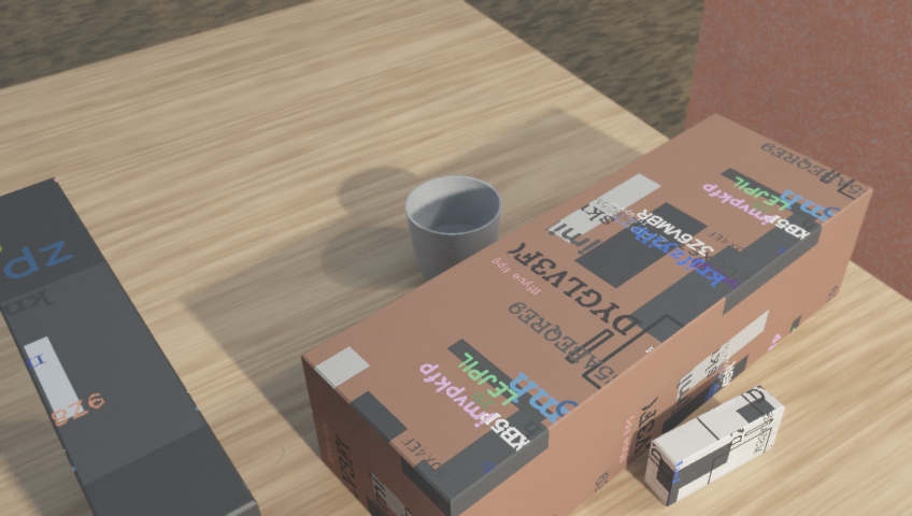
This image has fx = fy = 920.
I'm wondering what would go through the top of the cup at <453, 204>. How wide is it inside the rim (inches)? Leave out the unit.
1.8
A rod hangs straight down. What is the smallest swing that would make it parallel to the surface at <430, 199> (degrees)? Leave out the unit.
5
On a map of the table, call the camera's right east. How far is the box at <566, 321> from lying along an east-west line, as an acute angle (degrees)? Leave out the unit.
40
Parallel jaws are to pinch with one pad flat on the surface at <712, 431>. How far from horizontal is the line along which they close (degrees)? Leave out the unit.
90
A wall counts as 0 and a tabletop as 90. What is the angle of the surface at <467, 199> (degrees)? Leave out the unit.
5
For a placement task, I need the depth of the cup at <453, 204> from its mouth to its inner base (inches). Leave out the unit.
1.1
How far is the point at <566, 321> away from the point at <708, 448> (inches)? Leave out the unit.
2.9
